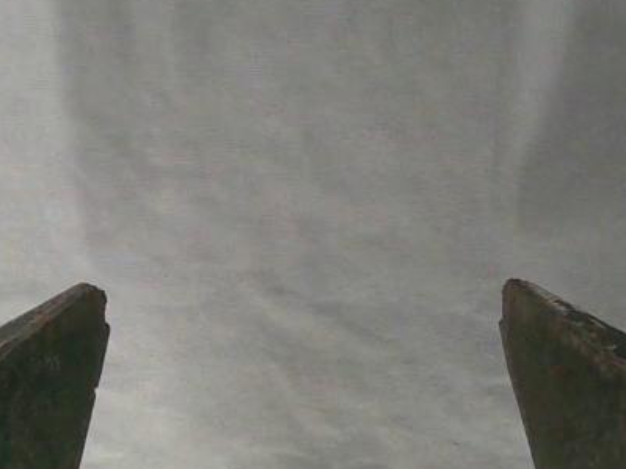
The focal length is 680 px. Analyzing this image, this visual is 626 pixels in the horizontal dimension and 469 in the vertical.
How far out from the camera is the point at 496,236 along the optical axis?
16.3 cm

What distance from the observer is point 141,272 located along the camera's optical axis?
201mm

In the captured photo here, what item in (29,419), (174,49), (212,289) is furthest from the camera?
(212,289)

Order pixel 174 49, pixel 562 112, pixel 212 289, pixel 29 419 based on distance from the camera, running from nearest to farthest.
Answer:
1. pixel 29 419
2. pixel 562 112
3. pixel 174 49
4. pixel 212 289

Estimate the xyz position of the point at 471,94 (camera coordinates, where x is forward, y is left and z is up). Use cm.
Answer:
(15.4, -3.6, 3.2)

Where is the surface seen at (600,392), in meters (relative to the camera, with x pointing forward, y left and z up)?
(0.102, -0.043, -0.024)

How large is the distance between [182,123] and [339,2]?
5.3 centimetres

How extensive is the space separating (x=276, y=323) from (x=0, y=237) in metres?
0.096

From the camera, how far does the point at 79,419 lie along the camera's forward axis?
13.2 centimetres

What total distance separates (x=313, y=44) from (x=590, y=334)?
93mm

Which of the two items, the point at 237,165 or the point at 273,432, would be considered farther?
the point at 273,432

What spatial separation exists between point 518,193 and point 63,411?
108 millimetres

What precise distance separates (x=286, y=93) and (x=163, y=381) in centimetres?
10.1

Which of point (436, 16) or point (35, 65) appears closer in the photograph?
point (436, 16)

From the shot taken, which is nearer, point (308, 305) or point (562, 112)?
point (562, 112)

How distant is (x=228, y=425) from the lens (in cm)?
21.0

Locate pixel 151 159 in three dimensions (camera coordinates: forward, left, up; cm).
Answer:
(18.7, 4.5, 2.1)

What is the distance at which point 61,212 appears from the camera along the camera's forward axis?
0.203 m

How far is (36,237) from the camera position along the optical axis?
8.26 inches

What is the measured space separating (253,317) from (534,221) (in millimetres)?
82

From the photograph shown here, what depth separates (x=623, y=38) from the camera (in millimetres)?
141

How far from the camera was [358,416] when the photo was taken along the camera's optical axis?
0.636 ft

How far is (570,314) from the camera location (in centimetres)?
11.9
